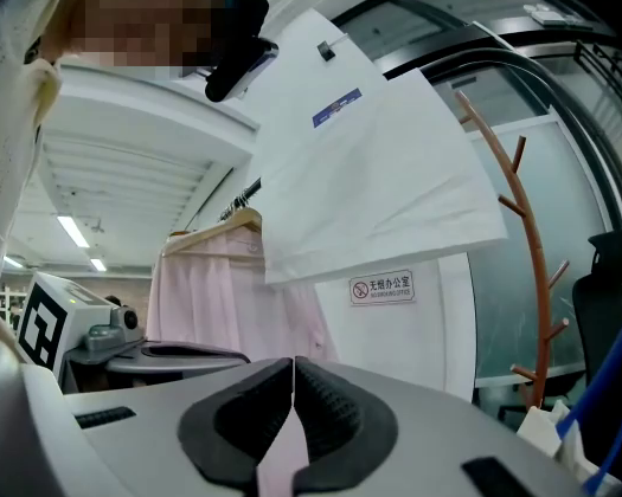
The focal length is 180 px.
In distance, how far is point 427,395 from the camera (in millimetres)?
52

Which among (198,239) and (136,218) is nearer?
(198,239)

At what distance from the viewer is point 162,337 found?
0.827 ft

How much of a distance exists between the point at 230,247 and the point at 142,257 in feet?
17.946

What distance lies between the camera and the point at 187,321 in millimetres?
299

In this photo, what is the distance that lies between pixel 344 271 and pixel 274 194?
0.247m

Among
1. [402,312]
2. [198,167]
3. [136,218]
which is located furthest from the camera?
[136,218]

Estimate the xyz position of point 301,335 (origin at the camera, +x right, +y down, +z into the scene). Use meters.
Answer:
(-0.026, 0.263, 0.501)

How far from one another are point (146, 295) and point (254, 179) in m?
5.855

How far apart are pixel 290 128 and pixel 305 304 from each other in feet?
3.634

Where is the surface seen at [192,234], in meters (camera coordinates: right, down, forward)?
(-0.265, -0.036, 0.354)

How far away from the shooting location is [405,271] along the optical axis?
60.3 centimetres

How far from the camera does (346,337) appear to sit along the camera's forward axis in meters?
0.702

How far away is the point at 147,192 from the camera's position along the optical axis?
1.706 metres

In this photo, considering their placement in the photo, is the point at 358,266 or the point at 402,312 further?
the point at 402,312

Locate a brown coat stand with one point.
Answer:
(539,284)

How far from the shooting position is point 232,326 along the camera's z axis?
1.203ft

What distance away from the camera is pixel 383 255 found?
23.0 centimetres
